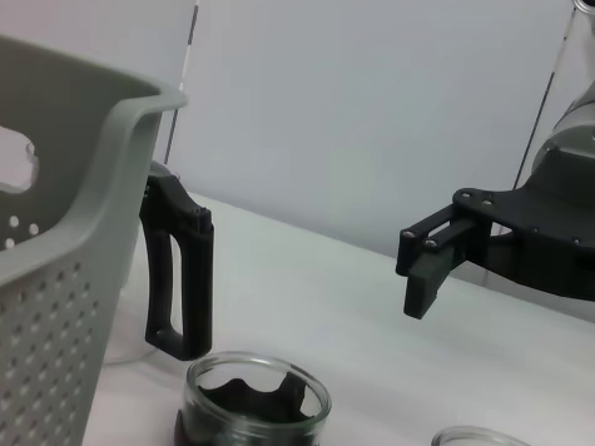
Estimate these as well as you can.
Under 70 cm from the camera, the spot at pixel (342, 143)? No
Depth-wise, how much farther is the spot at pixel (352, 397) than the spot at pixel (256, 382)? About 8.2 cm further away.
I'm trying to figure out how much farther back the spot at pixel (462, 286) is than the spot at pixel (502, 201). Any idea? My estimate is 45.2 cm.
Quick one: the spot at pixel (154, 257) or the spot at pixel (413, 94), which is farther out from the camera? The spot at pixel (413, 94) is further.
If I drew a straight line from the spot at pixel (413, 94) to the spot at pixel (462, 286), how long would it be? Straight line: 21.3 cm.
Please compute the straight-line distance between the spot at pixel (154, 257) and the spot at pixel (342, 143). Around 42.5 cm.
